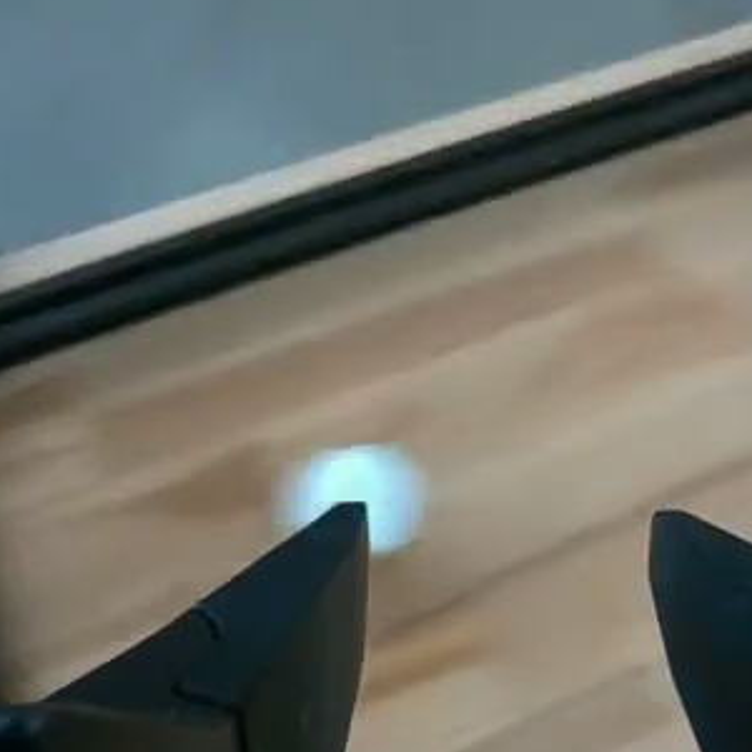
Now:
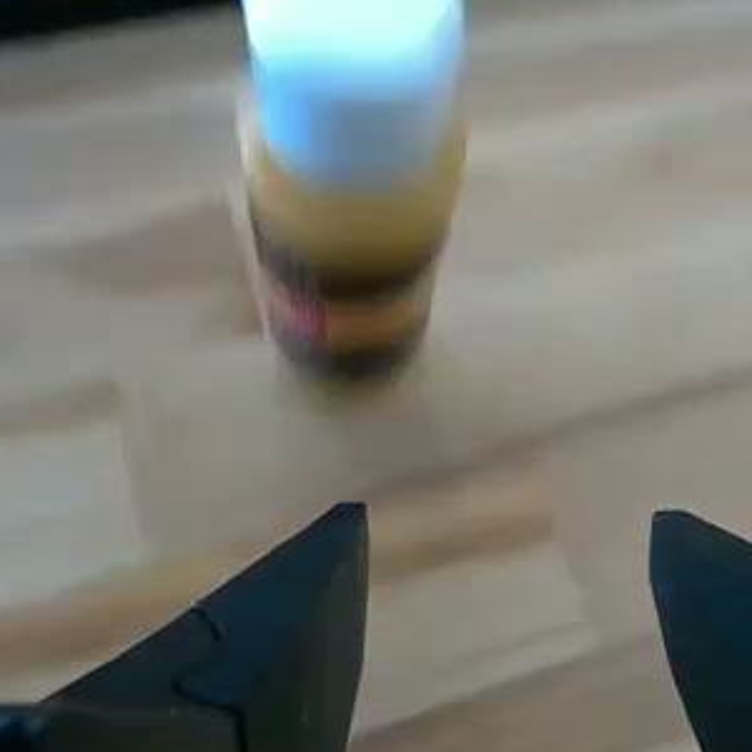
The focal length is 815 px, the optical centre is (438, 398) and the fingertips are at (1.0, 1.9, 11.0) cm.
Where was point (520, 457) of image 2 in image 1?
[461, 603]
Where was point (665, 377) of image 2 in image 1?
[560, 533]
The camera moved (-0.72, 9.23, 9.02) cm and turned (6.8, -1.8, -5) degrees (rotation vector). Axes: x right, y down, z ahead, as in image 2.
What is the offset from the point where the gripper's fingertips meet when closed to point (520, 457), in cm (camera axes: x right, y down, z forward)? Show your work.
Same point in image 1: (461, 603)
Lens distortion: small
Without the rotation = (461, 603) rotated by (-6.8, 1.8, 5) degrees = (465, 712)
Shift in y = 712 - 457 = 255 px
Pixels from centre = 712 - 398 = 314 px
Depth = (focal length · move down - pixels from centre · move ahead) / shift = (815 · 9.23 - 314 · 9.02) / 255 = (7522.45 - 2832.28) / 255 = 4690.17 / 255 = 18.4 cm
Right of the camera = (x - centre x) · depth / focal length = (520 - 438) · 18.4 / 815 = 1.9 cm
Down from the camera = (y - centre y) · depth / focal length = (457 - 398) · 18.4 / 815 = 1.3 cm
Offset = (right, down, depth) - fingertips = (1.9, 1.3, 18.4) - (1.0, 1.9, 11.0) = (0.9, -0.6, 7.4) cm
Would closing now pinch that exact spot? no
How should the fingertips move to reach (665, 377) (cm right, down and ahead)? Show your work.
Same point in image 1: (560, 533)
Lens distortion: small
Without the rotation = (560, 533) rotated by (-6.8, 1.8, 5) degrees = (573, 647)
Shift in y = 647 - 377 = 270 px
Pixels from centre = 647 - 398 = 249 px
Depth = (focal length · move down - pixels from centre · move ahead) / shift = (815 · 9.23 - 249 · 9.02) / 270 = (7522.45 - 2245.98) / 270 = 5276.47 / 270 = 19.5 cm
Right of the camera = (x - centre x) · depth / focal length = (665 - 438) · 19.5 / 815 = 5.4 cm
Down from the camera = (y - centre y) · depth / focal length = (377 - 398) · 19.5 / 815 = -0.5 cm
Offset = (right, down, depth) - fingertips = (5.4, -0.5, 19.5) - (1.0, 1.9, 11.0) = (4.4, -2.4, 8.5) cm
Would closing now pinch that exact spot? no
